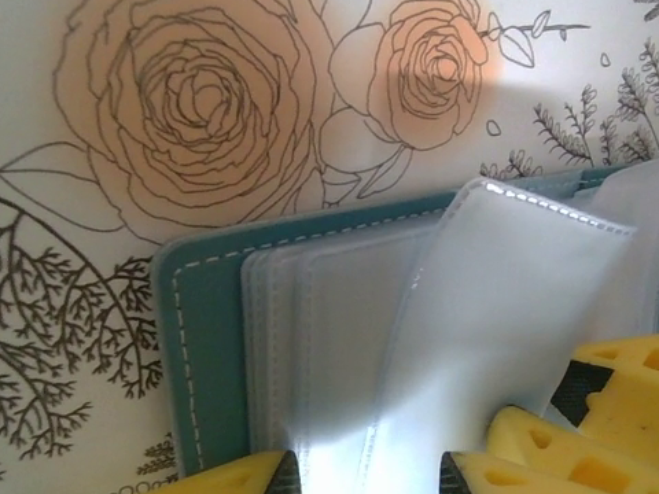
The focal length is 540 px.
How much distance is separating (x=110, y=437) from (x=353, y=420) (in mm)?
42

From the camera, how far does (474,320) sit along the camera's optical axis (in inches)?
4.29

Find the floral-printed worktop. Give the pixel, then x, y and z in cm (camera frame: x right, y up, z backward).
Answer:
[39, 73], at (-3.5, 2.1, -6.7)

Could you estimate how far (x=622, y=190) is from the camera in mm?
131

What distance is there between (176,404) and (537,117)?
0.093 metres

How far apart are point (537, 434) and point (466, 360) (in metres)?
0.024

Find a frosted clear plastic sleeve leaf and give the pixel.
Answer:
(505, 292)

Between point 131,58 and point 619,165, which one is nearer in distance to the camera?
point 131,58

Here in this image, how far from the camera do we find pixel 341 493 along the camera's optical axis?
0.345 ft

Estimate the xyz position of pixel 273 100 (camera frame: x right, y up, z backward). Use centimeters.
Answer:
(-0.8, 2.2, -8.3)

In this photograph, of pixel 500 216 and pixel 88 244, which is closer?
pixel 88 244

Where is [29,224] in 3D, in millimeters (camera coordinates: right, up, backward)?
(-39, 3, -71)

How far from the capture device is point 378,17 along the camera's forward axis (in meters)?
0.089

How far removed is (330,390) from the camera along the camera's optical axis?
0.312 ft

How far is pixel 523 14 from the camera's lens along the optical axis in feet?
0.345

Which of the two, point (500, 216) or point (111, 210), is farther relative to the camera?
point (500, 216)

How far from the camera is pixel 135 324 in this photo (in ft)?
0.269

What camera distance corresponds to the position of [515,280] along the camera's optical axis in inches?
4.41
